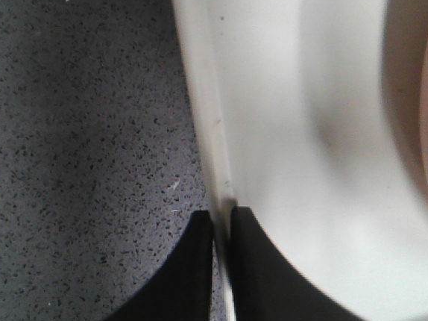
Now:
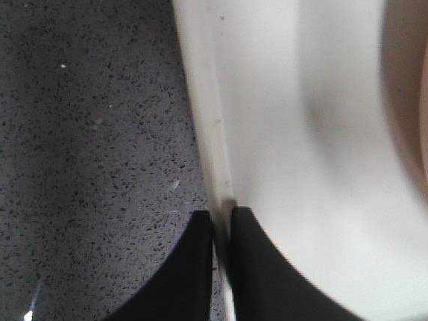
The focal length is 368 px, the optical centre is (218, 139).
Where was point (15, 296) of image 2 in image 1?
[41, 94]
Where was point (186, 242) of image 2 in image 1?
on the gripper
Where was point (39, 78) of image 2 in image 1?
out of view
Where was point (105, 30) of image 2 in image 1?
out of view
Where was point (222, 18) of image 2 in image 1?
moved
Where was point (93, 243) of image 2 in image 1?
[122, 50]
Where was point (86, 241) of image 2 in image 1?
[116, 47]
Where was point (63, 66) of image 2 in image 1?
out of view
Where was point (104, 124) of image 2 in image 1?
out of view
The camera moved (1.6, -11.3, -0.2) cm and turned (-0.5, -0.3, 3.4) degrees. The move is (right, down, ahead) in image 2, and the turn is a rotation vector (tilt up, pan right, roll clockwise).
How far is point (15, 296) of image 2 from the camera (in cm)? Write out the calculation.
Same point in image 1: (41, 94)
Lens distortion: small
Corrected for the turn = (41, 94) rotated by (0.5, 0.3, -3.4) degrees = (41, 101)
Shift in y = 101 − 296 = -195 px
Pixels from centre = 101 − 139 = -38 px
Depth = (focal length × move down − pixels from centre × move ahead) ÷ shift = (368 × (-11.3) − (-38) × (-0.2)) ÷ (-195) = (-4158.4 − 7.6) ÷ (-195) = -4166 ÷ (-195) = 21.4 cm
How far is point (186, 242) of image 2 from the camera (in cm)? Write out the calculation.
Same point in image 1: it moves with the camera, so can't triangulate
Depth by eye ≈ 9.2 cm
